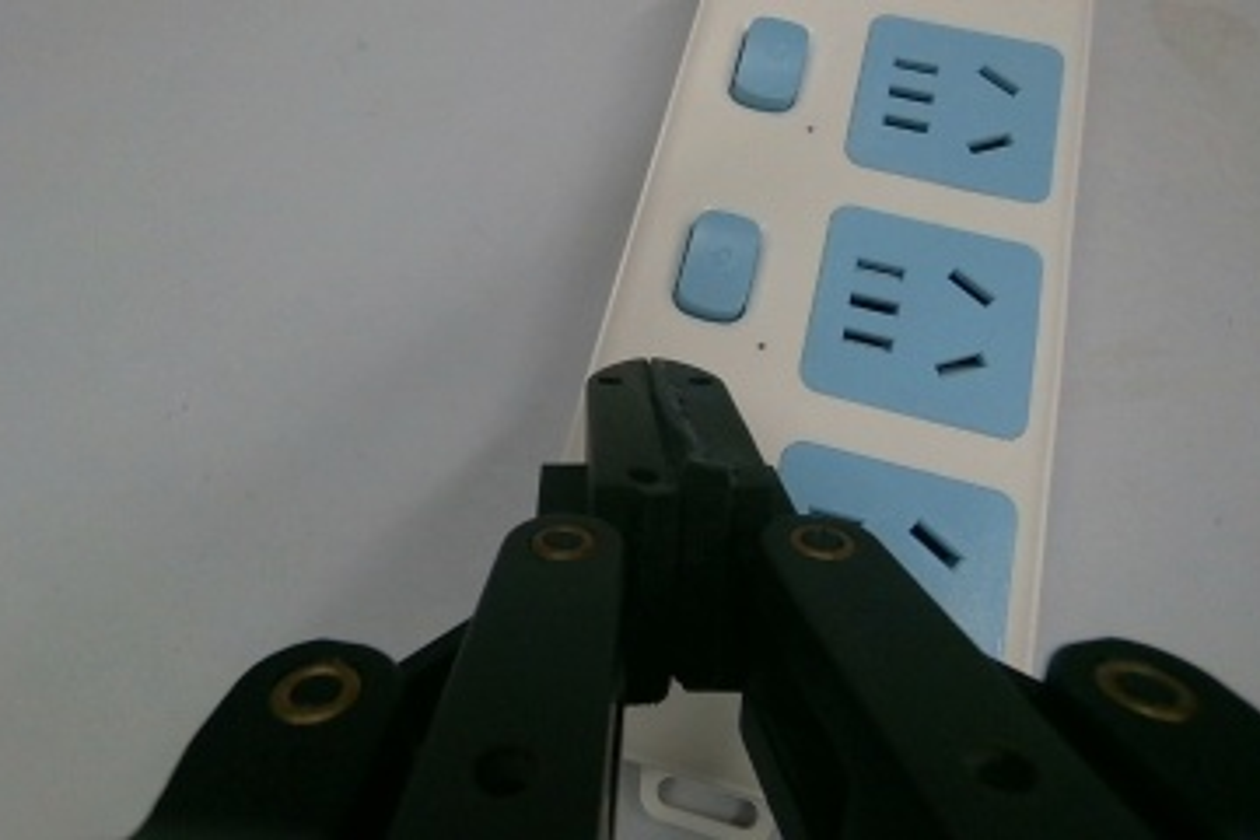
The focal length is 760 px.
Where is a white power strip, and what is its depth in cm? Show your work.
Pixel: (845, 267)
Edges: (614, 291), (1063, 334)
Span in pixels = sqrt((1063 - 614)**2 + (334 - 291)**2) = 451 px
Actual span ~ 7.0 cm
Distance = focal length * actual span / span in pixels = 760 * 7.0 / 451 = 11.8 cm
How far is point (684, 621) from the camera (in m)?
0.078
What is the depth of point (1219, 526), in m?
0.138
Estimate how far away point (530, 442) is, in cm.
14.4
